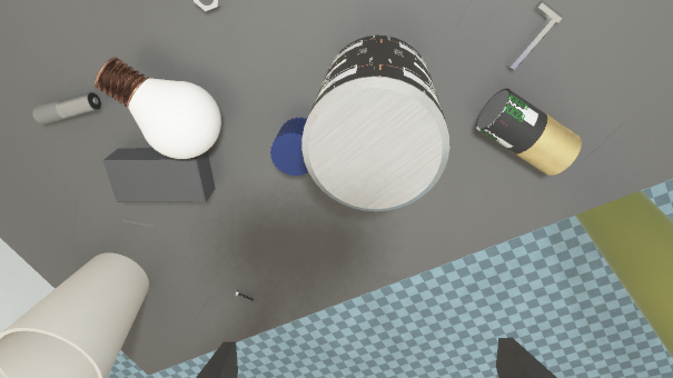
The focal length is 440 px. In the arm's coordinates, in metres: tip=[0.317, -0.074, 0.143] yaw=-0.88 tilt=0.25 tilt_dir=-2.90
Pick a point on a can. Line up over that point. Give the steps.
Can: pixel (376, 127)
Spot straight below the gripper: (375, 157)
Gap right in the image ≈ 0.000 m
Gap up in the image ≈ 0.016 m
Image right, in the arm's axes = (cos(yaw), sin(yaw)) = (cos(-0.88), sin(-0.88)) = (0.637, -0.771)
Image up, in the arm's axes = (-sin(yaw), cos(yaw)) = (0.771, 0.637)
Move = gap right · image right + gap up · image up = 0.000 · (0.637, -0.771) + 0.016 · (0.771, 0.637) = (0.012, 0.010) m
New position = tip + move = (0.317, -0.074) + (0.012, 0.010) = (0.329, -0.064) m
Length of the move = √(0.012² + 0.010²) = 0.016 m
Already lined up (within 0.02 m)? 0.016 < 0.02, so yes
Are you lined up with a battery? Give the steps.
Battery: pixel (528, 132)
Spot straight below the gripper: (375, 157)
Gap right in the image ≈ 0.098 m
Gap up in the image ≈ -0.015 m (as if seen from straight overhead; perspective puts the point's pixel above the landing spot)
Image right, in the arm's axes = (cos(yaw), sin(yaw)) = (cos(-0.88), sin(-0.88)) = (0.637, -0.771)
Image up, in the arm's axes = (-sin(yaw), cos(yaw)) = (0.771, 0.637)
Move = gap right · image right + gap up · image up = 0.098 · (0.637, -0.771) + (-0.015) · (0.771, 0.637) = (0.051, -0.085) m
New position = tip + move = (0.317, -0.074) + (0.051, -0.085) = (0.368, -0.159) m
Length of the move = √(0.051² + (-0.085)²) = 0.099 m
Lined up (within 0.02 m)? 0.099 ≥ 0.02, so no
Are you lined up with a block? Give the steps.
Block: pixel (158, 177)
Spot straight below the gripper: (375, 157)
Gap right in the image ≈ -0.166 m
Gap up in the image ≈ -0.065 m
Image right, in the arm's axes = (cos(yaw), sin(yaw)) = (cos(-0.88), sin(-0.88)) = (0.637, -0.771)
Image up, in the arm's axes = (-sin(yaw), cos(yaw)) = (0.771, 0.637)
Move = gap right · image right + gap up · image up = -0.166 · (0.637, -0.771) + (-0.065) · (0.771, 0.637) = (-0.156, 0.087) m
New position = tip + move = (0.317, -0.074) + (-0.156, 0.087) = (0.161, 0.013) m
Length of the move = √((-0.156)² + 0.087²) = 0.179 m
Lined up (within 0.02 m)? 0.179 ≥ 0.02, so no
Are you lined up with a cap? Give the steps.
Cap: pixel (289, 148)
Spot straight below the gripper: (375, 157)
Gap right in the image ≈ -0.060 m
Gap up in the image ≈ -0.033 m (as if seen from straight overhead; perspective puts the point's pixel above the landing spot)
Image right, in the arm's axes = (cos(yaw), sin(yaw)) = (cos(-0.88), sin(-0.88)) = (0.637, -0.771)
Image up, in the arm's axes = (-sin(yaw), cos(yaw)) = (0.771, 0.637)
Move = gap right · image right + gap up · image up = -0.060 · (0.637, -0.771) + (-0.033) · (0.771, 0.637) = (-0.064, 0.025) m
New position = tip + move = (0.317, -0.074) + (-0.064, 0.025) = (0.253, -0.049) m
Length of the move = √((-0.064)² + 0.025²) = 0.069 m
Lined up (within 0.02 m)? 0.069 ≥ 0.02, so no
